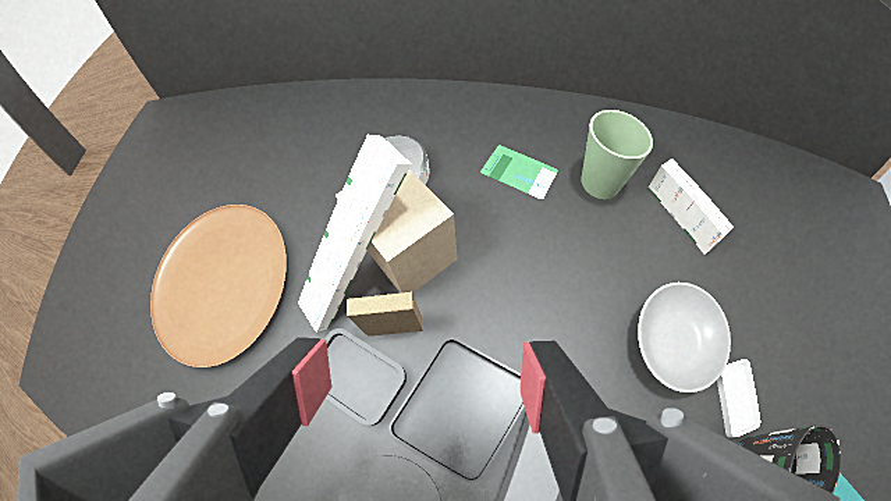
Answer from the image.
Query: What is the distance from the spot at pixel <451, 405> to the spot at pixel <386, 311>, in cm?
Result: 11.7 cm.
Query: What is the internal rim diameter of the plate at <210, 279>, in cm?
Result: 21.8 cm.
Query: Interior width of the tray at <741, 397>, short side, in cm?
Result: 3.9 cm.
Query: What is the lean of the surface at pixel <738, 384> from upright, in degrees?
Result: 90°.
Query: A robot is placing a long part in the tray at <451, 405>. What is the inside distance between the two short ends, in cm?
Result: 11.1 cm.
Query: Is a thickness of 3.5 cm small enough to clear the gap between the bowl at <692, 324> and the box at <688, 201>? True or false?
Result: True.
